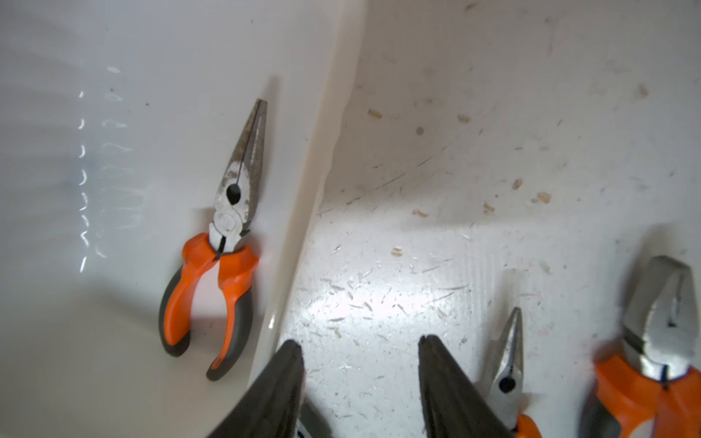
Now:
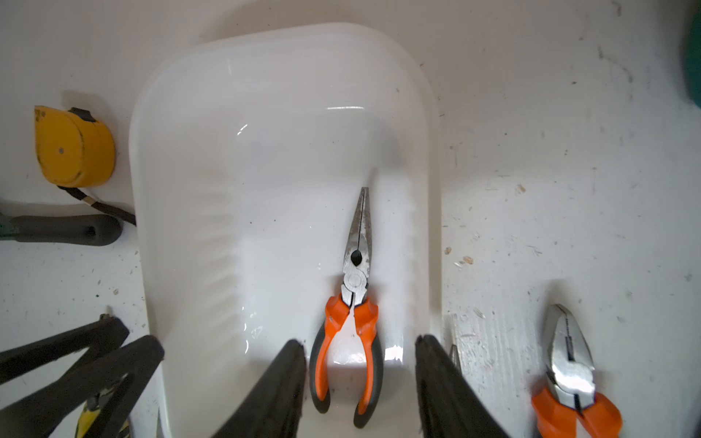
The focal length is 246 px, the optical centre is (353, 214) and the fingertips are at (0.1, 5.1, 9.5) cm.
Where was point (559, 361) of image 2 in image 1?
[655, 326]
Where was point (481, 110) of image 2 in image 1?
out of view
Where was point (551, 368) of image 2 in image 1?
[641, 335]
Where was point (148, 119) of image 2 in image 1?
out of view
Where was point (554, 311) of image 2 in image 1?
[660, 266]
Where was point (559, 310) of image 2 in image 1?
[670, 264]
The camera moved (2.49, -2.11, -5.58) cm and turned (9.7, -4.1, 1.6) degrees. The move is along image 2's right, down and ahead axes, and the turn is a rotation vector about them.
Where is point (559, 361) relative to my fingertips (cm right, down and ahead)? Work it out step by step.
In image 1: (655, 326)
Lens distortion: small
With the camera's turn undone = (655, 326) rotated by (-9.7, 4.1, -1.6) degrees = (744, 386)
Disparity in x = 744 - 559 = 185 px
Pixels from centre = 744 - 353 = 391 px
Depth = (focal length · move right - pixels from centre · move ahead) / disparity = (246 · 2.49 - 391 · (-5.58)) / 185 = (612.54 - (-2181.78)) / 185 = 2794.32 / 185 = 15.1 cm
Right of the camera ≈ 12.6 cm
Down from the camera ≈ 8.4 cm
Offset = (right, down, depth) - fingertips = (12.6, 8.4, 15.1) - (0.1, 5.1, 9.5) = (12.5, 3.3, 5.6) cm
Is that point where the fingertips would close? no
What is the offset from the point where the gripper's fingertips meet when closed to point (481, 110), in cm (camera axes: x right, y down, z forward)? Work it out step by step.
In image 1: out of view, so can't triangulate
Depth ≈ 16.3 cm
Right of the camera ≈ 8.4 cm
Down from the camera ≈ -6.4 cm
Offset = (right, down, depth) - fingertips = (8.4, -6.4, 16.3) - (0.1, 5.1, 9.5) = (8.3, -11.5, 6.8) cm
Is that point where the fingertips would close? no
